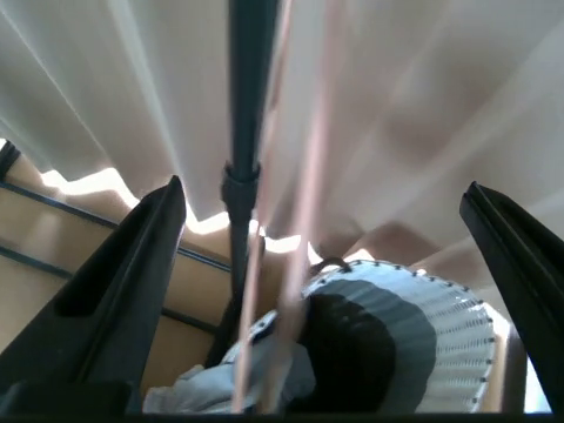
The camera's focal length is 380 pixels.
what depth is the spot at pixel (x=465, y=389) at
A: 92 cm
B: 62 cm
B
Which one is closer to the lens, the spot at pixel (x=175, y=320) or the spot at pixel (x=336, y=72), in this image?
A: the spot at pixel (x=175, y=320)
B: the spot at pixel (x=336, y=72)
B
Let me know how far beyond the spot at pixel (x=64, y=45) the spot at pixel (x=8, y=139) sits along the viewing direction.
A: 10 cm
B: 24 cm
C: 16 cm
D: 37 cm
D
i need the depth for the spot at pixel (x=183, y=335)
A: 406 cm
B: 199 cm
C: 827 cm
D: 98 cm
D
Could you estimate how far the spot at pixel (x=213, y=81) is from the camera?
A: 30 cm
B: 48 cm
B
